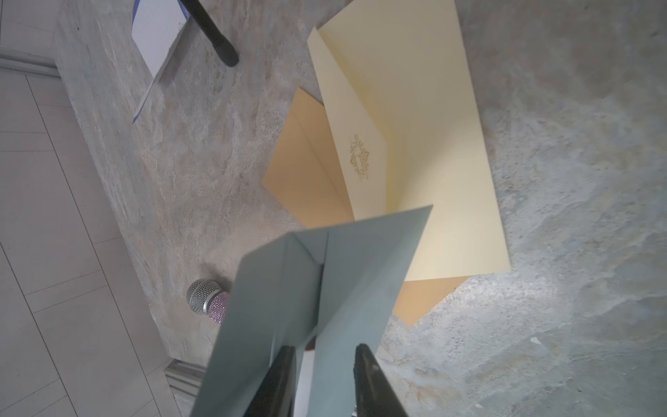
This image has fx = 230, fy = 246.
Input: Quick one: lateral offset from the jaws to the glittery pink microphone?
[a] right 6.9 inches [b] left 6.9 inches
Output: [b] left 6.9 inches
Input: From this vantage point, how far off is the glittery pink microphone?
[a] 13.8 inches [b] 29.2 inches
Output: [a] 13.8 inches
